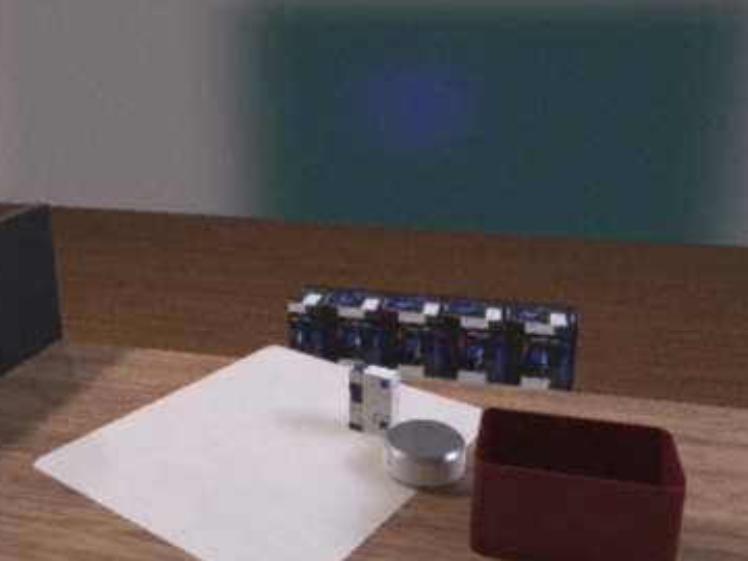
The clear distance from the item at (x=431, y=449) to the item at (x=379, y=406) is 2.0 cm.
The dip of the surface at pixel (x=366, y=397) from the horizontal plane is 90 deg.
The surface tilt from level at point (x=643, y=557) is 90 deg.
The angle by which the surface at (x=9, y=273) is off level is 90 deg.
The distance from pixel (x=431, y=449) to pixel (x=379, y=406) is 9.8 cm.
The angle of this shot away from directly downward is 72 deg.
